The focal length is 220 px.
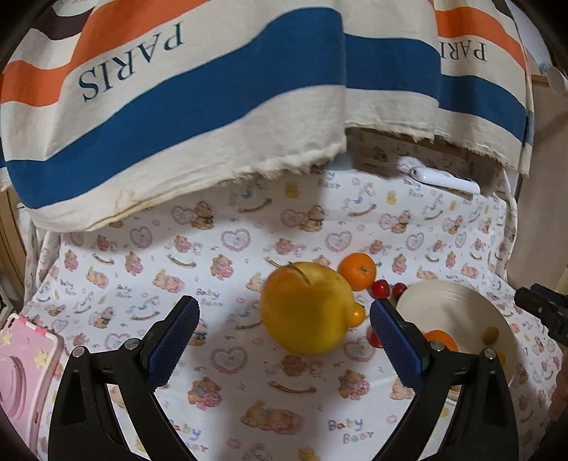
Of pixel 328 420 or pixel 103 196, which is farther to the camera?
pixel 103 196

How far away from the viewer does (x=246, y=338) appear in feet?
0.673

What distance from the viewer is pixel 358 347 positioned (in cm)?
19.7

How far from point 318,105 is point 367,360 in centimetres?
22.4

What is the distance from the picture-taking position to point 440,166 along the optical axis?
0.355 metres

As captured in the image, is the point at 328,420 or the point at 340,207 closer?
the point at 328,420

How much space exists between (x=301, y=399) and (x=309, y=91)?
0.751 feet

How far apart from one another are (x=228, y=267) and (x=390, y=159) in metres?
0.316

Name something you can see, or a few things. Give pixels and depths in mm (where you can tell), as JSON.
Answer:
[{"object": "mandarin", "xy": [356, 271], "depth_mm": 258}, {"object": "pink case", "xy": [21, 372]}, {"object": "cream plate", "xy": [458, 301], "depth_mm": 225}, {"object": "small orange fruit", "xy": [356, 316]}, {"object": "big yellow apple", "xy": [307, 307], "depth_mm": 164}]

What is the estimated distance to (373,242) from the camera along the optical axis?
0.287m

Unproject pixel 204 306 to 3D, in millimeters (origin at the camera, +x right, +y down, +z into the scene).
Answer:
(-93, 82, 238)

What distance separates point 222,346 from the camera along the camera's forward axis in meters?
0.193

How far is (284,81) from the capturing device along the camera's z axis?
0.358 feet

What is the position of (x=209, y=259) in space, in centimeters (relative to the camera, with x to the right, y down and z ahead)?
(-9.6, 2.9, 27.2)

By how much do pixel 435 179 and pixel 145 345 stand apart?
350mm

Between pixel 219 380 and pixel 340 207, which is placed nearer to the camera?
pixel 219 380

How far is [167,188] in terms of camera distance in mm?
168

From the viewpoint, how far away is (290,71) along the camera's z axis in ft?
0.346
